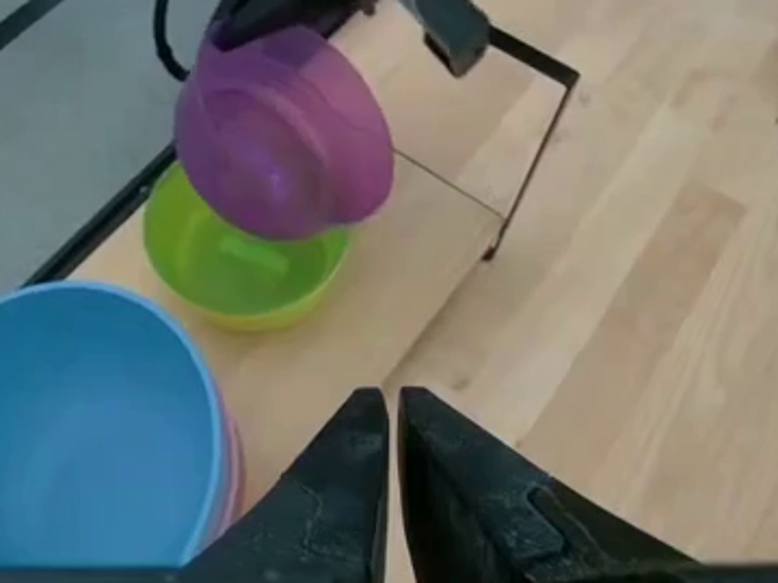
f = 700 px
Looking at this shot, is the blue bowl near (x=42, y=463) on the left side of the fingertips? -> yes
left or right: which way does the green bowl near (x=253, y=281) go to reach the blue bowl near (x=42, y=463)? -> left
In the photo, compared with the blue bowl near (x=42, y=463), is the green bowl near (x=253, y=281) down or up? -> up
